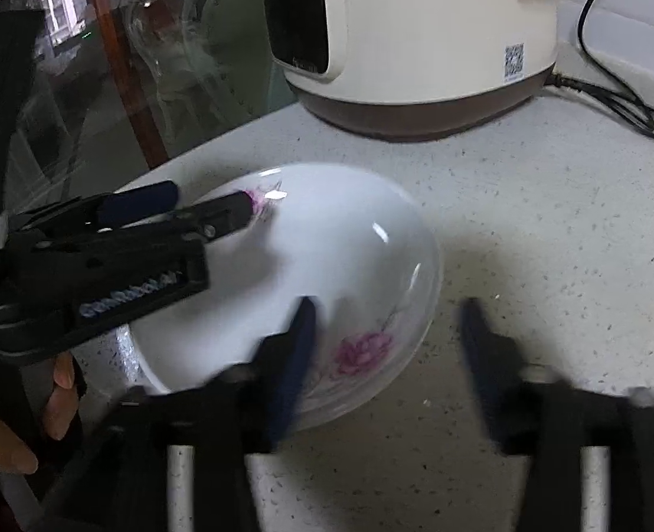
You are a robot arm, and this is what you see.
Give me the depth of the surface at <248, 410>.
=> 8.0 cm.
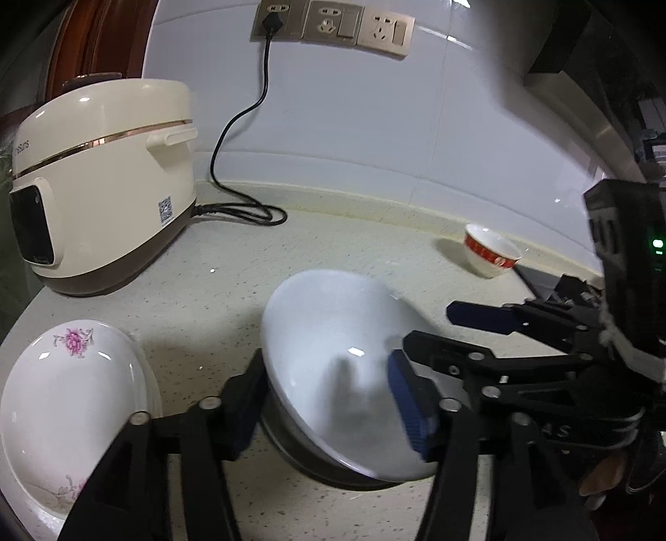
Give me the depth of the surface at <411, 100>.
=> 32.1 cm.
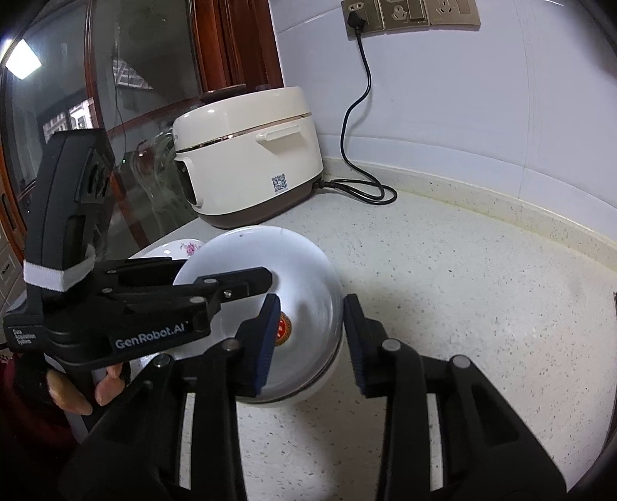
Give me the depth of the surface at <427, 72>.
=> 28.9 cm.
